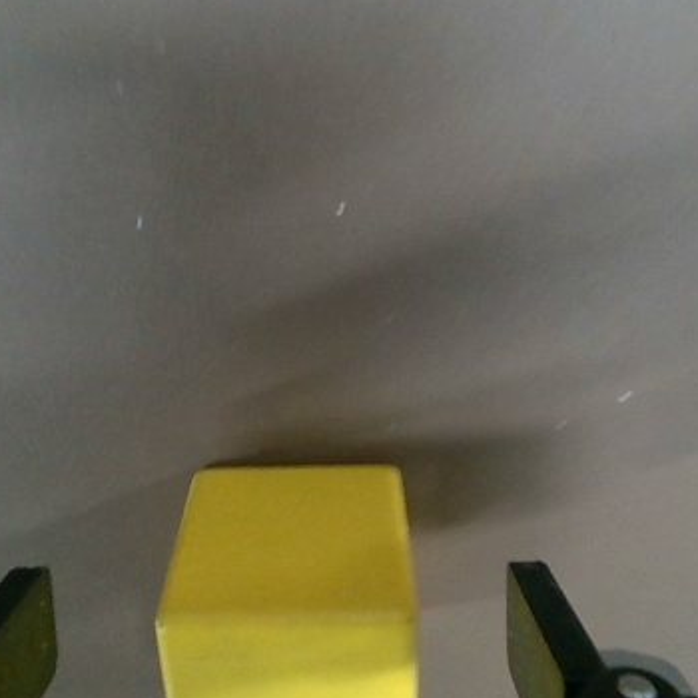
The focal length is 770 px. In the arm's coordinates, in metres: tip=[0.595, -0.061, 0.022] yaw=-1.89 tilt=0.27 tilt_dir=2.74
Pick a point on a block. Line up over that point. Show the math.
Block: pixel (288, 617)
Going straight down, the gripper lands at: (281, 579)
Gap right in the picture ≈ 0.002 m
Gap up in the picture ≈ 0.003 m
Picture right, in the arm's axes = (cos(yaw), sin(yaw)) = (cos(-1.89), sin(-1.89)) = (-0.314, -0.949)
Picture up, in the arm's axes = (-sin(yaw), cos(yaw)) = (0.949, -0.314)
Move = gap right * picture right + gap up * picture up = 0.002 * (-0.314, -0.949) + 0.003 * (0.949, -0.314) = (0.002, -0.003) m
Goal = tip + move = (0.595, -0.061) + (0.002, -0.003) = (0.597, -0.064) m
Length of the move = sqrt(0.002^2 + (-0.003)^2) = 0.004 m
Lined up before the move (within 0.02 m)? 0.004 < 0.02, so yes
